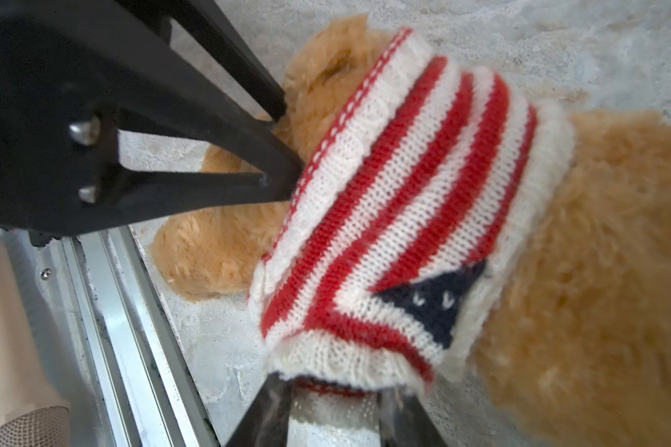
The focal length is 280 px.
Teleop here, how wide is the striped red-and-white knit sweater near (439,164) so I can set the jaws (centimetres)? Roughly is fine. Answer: ~6 centimetres
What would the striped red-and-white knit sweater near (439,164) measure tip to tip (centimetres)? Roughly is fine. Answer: ~10 centimetres
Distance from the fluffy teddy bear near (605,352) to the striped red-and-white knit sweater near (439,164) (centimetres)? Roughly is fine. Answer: ~6 centimetres
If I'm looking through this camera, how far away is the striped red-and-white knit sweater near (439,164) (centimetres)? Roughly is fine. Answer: ~8 centimetres
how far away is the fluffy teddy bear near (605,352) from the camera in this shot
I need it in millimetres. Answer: ~72 millimetres
